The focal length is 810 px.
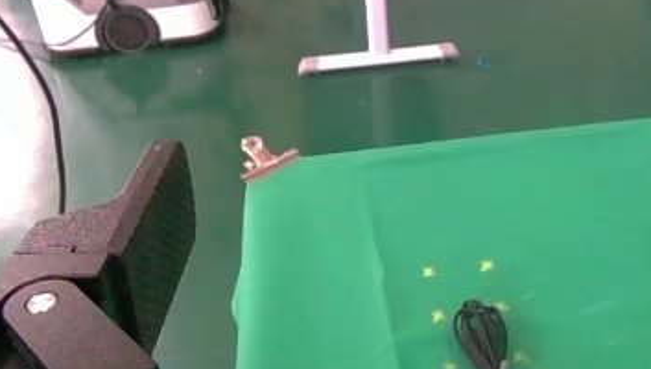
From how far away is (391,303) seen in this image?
0.803 meters

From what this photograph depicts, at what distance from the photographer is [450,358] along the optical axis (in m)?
0.739

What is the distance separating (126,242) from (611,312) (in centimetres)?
72.5

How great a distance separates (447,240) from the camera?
0.868 meters

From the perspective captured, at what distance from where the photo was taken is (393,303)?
80.3cm

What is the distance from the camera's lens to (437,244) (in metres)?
0.866

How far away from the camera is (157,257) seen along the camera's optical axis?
0.130m

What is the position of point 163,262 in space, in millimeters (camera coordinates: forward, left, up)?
(133, 26, -12)

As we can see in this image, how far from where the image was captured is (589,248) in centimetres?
84.1

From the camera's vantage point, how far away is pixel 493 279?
81.7 cm

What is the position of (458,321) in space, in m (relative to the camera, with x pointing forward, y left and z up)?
(0.760, -0.126, -0.128)

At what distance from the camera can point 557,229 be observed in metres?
0.866

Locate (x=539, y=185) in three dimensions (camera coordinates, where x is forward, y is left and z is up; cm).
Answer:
(93.2, -25.2, -0.1)
